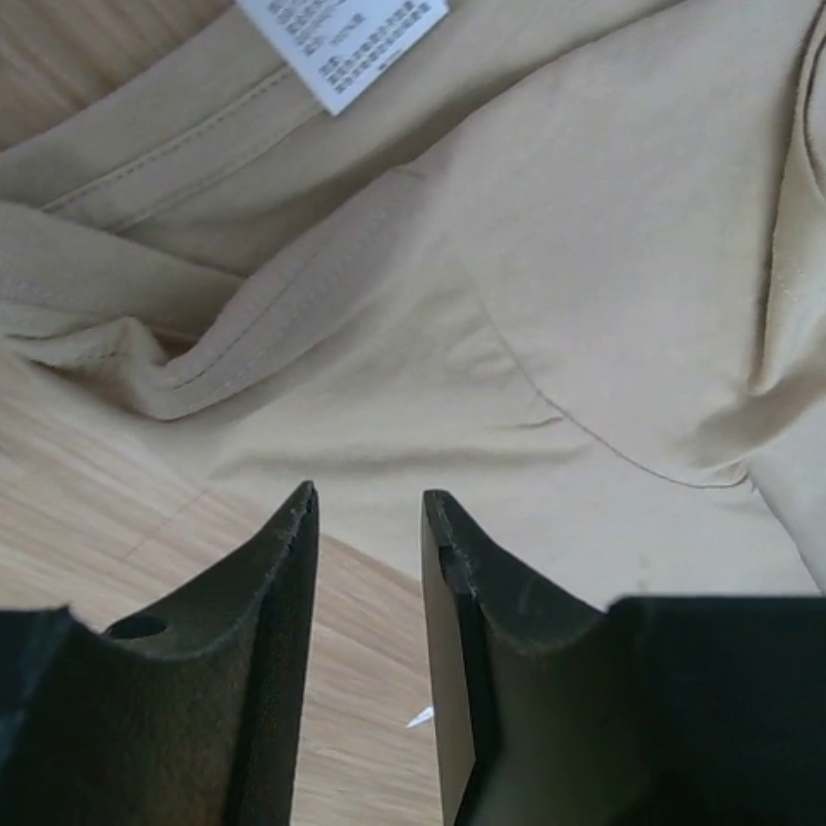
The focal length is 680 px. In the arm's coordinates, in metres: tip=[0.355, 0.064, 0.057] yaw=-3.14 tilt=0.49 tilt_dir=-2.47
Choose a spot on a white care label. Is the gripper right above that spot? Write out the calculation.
White care label: pixel (345, 35)
Spot straight below the gripper: (313, 405)
Offset right in the picture ≈ 0.008 m
Offset up in the picture ≈ 0.087 m
Picture right, in the arm's axes = (cos(yaw), sin(yaw)) = (cos(-3.14), sin(-3.14)) = (-1.000, -0.002)
Picture up, in the arm's axes = (-sin(yaw), cos(yaw)) = (0.002, -1.000)
Move = offset right × picture right + offset up × picture up = 0.008 × (-1.000, -0.002) + 0.087 × (0.002, -1.000) = (-0.008, -0.087) m
New position = tip + move = (0.355, 0.064) + (-0.008, -0.087) = (0.347, -0.023) m
Distance to move = √((-0.008)² + (-0.087)²) = 0.087 m
Lined up (within 0.02 m)? 0.087 ≥ 0.02, so no
